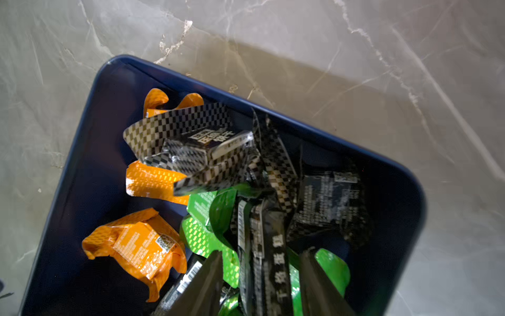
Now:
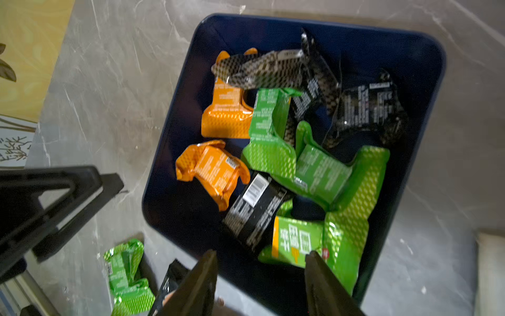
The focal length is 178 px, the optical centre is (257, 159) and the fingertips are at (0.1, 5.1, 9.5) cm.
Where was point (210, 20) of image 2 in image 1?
[121, 62]
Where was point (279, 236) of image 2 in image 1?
out of view
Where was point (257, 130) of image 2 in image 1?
[195, 211]
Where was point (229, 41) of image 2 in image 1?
[162, 81]
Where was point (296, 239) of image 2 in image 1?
out of view
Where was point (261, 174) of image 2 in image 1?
[201, 261]
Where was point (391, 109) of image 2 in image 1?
[356, 211]
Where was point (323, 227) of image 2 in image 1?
out of view
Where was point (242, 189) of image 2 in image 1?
[177, 278]
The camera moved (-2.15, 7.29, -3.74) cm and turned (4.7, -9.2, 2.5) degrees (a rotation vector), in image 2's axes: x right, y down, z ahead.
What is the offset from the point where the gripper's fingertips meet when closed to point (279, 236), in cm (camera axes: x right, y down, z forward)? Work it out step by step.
Same point in image 1: out of view, so can't triangulate
Estimated depth ≈ 15.1 cm
Right of the camera ≈ 1.9 cm
Down from the camera ≈ 6.1 cm
Offset = (right, down, depth) - fingertips = (1.9, 6.1, 15.1) - (0.1, 5.1, 9.5) = (1.8, 1.0, 5.6) cm
Is that point where the fingertips would close? no
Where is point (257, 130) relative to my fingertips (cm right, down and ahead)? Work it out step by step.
Same point in image 1: (195, 211)
Lens distortion: small
With the camera's turn undone = (195, 211) rotated by (-4.7, 9.2, -2.5) degrees = (227, 227)
Shift in y = 227 - 130 = 97 px
Pixels from centre = 227 - 159 = 68 px
Depth = (focal length × move down - pixels from centre × move ahead) / shift = (178 × 7.29 - 68 × (-3.74)) / 97 = (1297.62 - (-254.32)) / 97 = 1551.94 / 97 = 16.0 cm
Right of the camera ≈ 0.0 cm
Down from the camera ≈ -2.4 cm
Offset = (right, down, depth) - fingertips = (0.0, -2.4, 16.0) - (0.1, 5.1, 9.5) = (-0.1, -7.5, 6.5) cm
Is that point where the fingertips would close? no
